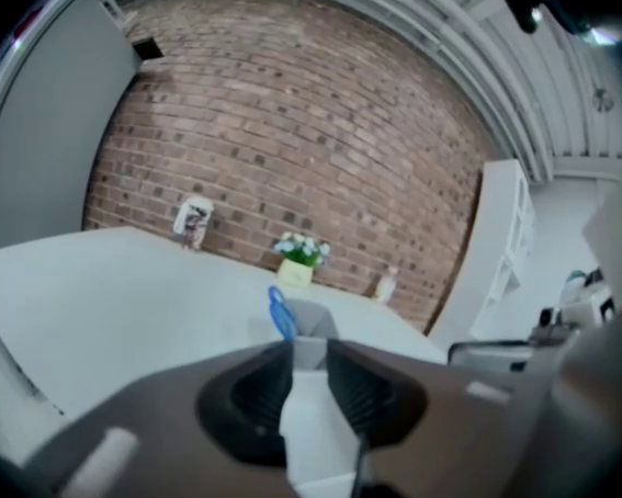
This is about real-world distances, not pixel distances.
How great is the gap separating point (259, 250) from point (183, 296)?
1.211 feet

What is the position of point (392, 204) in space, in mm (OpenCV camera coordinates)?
(380, -211, 725)

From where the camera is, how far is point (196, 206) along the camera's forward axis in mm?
463

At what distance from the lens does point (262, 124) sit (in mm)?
545

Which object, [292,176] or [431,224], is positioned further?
[431,224]

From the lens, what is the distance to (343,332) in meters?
0.371

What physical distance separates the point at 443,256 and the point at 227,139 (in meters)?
1.274

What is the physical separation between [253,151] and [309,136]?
0.744 feet

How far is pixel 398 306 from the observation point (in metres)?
0.851

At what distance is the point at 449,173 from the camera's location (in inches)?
30.98

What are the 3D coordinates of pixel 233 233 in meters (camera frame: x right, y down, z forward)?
(-0.295, -0.063, 0.593)

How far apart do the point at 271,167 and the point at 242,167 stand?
4.20 inches

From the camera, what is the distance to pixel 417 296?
876 millimetres

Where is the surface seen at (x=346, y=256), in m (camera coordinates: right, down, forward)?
(0.154, 0.031, 0.715)

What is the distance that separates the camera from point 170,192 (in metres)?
0.507

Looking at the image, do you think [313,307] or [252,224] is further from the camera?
[252,224]

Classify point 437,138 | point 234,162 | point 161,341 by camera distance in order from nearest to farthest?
point 161,341 < point 234,162 < point 437,138

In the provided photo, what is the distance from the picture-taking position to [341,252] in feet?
2.324

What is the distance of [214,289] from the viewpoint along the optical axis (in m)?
0.349

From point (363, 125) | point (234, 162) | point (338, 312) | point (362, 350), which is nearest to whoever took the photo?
point (362, 350)

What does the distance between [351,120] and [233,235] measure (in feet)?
2.282

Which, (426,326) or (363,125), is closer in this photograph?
(363,125)

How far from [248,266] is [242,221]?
0.564 feet
